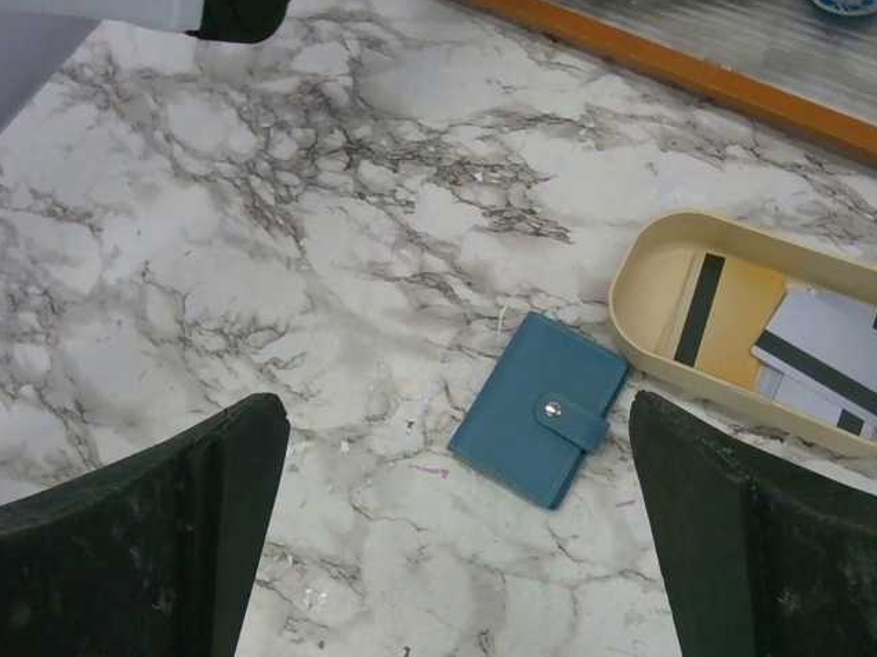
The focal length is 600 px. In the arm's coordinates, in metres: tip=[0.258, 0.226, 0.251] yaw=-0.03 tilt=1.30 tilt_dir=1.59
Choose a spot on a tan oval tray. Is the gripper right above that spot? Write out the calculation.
Tan oval tray: at (681, 235)
Where the gripper would land: (534, 517)
Offset right in the picture ~ 0.105 m
Offset up in the picture ~ 0.172 m
Picture right, in the arm's axes = (cos(yaw), sin(yaw)) = (cos(-0.03), sin(-0.03)) = (1.000, -0.030)
Picture up, in the arm's axes = (-sin(yaw), cos(yaw)) = (0.030, 1.000)
Move = offset right * picture right + offset up * picture up = 0.105 * (1.000, -0.030) + 0.172 * (0.030, 1.000) = (0.110, 0.169) m
Goal = tip + move = (0.258, 0.226) + (0.110, 0.169) = (0.368, 0.395) m
Distance to move = sqrt(0.110**2 + 0.169**2) = 0.202 m
Lined up (within 0.02 m)? 0.202 >= 0.02, so no
